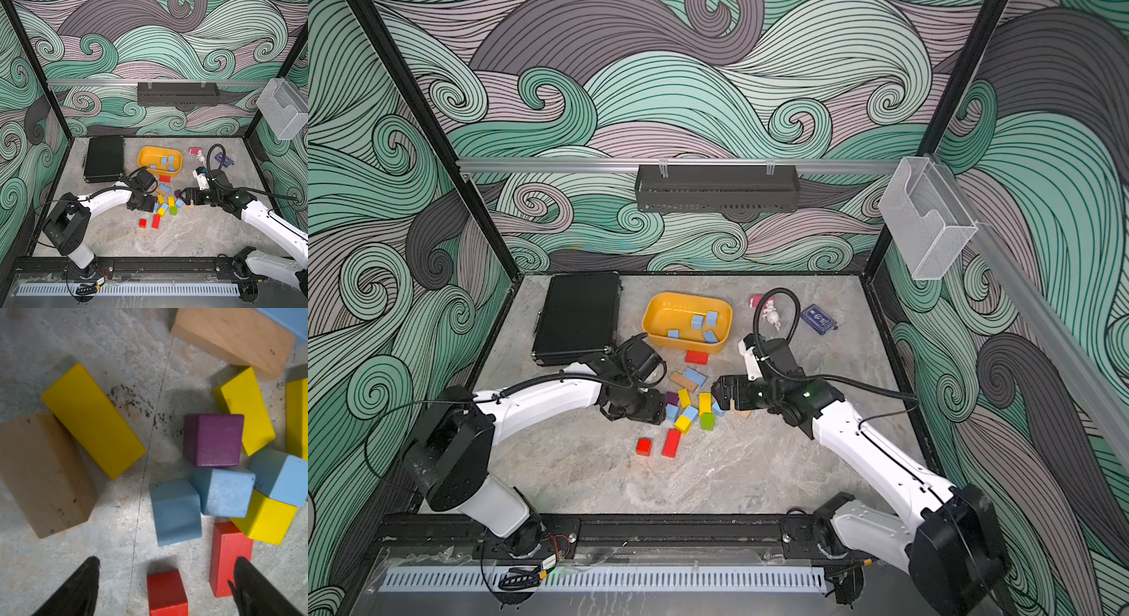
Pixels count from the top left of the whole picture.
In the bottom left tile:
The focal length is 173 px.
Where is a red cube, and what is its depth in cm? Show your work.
Position in the image: (166, 593)
Endpoints: (148, 595), (185, 592)
Size in the image = sqrt((185 - 148)**2 + (595 - 592)**2) = 37 px
True size ~ 2.9 cm
Depth = focal length * true size / size in the image = 173 * 2.9 / 37 = 13.6 cm
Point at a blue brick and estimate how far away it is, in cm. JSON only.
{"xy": [296, 318], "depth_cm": 10.5}
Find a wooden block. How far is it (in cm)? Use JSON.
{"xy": [37, 473], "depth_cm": 8.8}
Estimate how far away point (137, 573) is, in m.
0.15
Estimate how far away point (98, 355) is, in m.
0.11
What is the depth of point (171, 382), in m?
0.12
